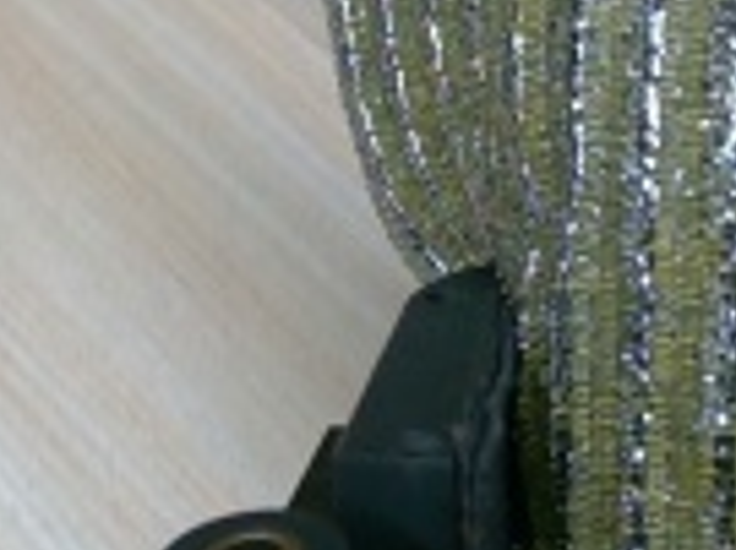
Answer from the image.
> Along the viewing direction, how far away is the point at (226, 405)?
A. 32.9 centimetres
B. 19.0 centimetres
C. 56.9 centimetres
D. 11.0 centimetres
B
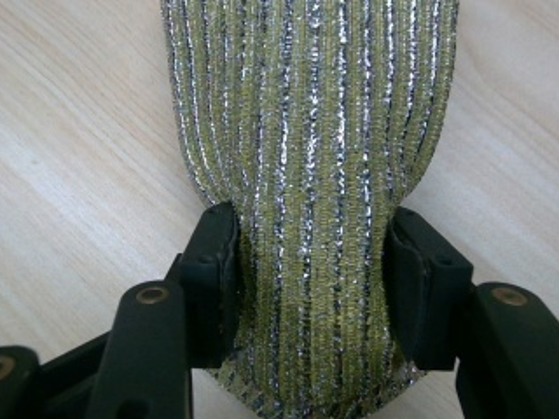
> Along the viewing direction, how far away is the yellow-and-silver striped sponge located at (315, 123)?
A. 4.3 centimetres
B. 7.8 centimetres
B
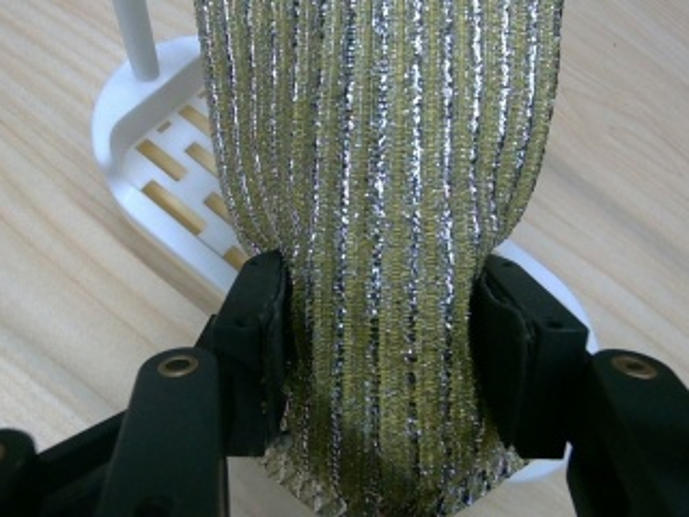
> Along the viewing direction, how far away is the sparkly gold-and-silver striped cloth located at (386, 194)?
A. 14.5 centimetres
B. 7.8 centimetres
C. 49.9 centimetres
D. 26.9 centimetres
B
